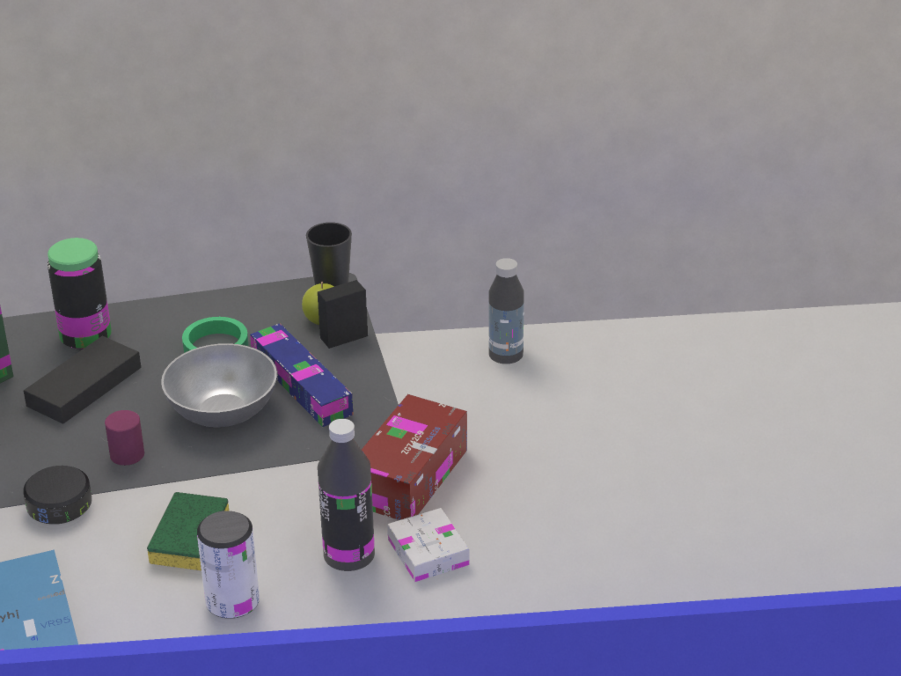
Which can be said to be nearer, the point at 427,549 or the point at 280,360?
the point at 427,549

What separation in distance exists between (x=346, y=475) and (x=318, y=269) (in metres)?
0.602

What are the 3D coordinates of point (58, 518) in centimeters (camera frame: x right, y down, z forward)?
(-50.4, 23.3, 233.6)

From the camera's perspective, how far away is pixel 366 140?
2.903m

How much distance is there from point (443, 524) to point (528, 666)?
0.402 meters

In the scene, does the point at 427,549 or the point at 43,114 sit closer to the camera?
the point at 427,549

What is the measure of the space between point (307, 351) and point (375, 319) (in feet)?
1.739

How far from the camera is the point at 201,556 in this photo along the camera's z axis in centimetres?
215.9

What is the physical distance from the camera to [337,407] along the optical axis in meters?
2.501

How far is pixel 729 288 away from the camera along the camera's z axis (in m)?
3.133

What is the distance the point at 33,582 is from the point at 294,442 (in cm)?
41.3

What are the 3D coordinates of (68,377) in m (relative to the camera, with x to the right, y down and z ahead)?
(-0.538, 0.055, 2.556)

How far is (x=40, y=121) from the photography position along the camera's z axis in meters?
2.832

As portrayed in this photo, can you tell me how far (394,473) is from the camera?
2318 millimetres

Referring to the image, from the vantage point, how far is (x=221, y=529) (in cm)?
215.3

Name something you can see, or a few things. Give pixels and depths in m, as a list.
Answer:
- box (414,455): 2.346 m
- jar (78,292): 2.597 m

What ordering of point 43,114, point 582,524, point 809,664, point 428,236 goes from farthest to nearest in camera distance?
point 428,236, point 43,114, point 582,524, point 809,664

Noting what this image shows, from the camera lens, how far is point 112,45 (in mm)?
2769
